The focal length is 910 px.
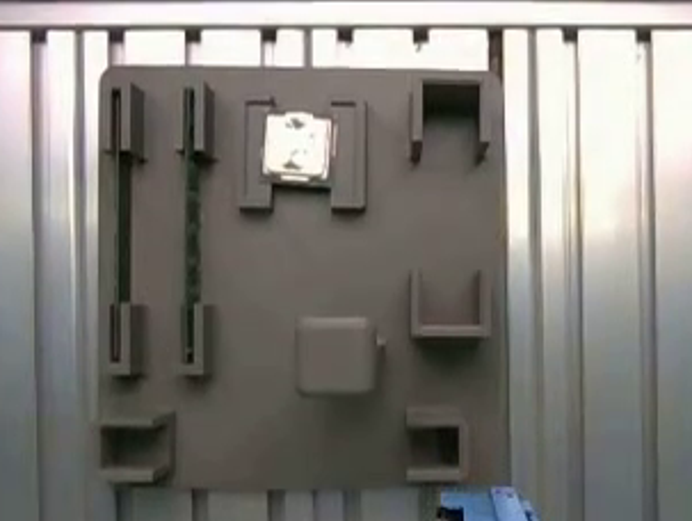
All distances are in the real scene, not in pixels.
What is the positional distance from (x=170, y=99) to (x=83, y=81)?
51 millimetres

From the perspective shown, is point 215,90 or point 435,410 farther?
point 215,90

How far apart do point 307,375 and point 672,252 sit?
23.5 cm

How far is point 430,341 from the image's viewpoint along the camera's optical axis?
1.521 feet

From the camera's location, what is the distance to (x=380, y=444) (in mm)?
462

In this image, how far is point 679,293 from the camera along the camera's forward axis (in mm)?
463

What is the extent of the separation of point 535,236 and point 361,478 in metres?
0.16

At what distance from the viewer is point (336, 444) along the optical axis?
18.23 inches

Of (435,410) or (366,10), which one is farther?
(366,10)

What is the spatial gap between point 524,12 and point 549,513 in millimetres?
265

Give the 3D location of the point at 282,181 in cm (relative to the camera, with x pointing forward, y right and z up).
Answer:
(46.6, -3.1, 3.8)

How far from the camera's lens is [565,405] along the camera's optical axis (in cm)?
46.2

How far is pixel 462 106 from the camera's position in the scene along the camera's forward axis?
1.526 feet

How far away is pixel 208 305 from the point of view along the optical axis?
465 millimetres

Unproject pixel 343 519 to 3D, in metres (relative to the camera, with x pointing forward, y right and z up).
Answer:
(0.464, -0.001, -0.135)

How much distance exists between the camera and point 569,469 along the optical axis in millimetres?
458
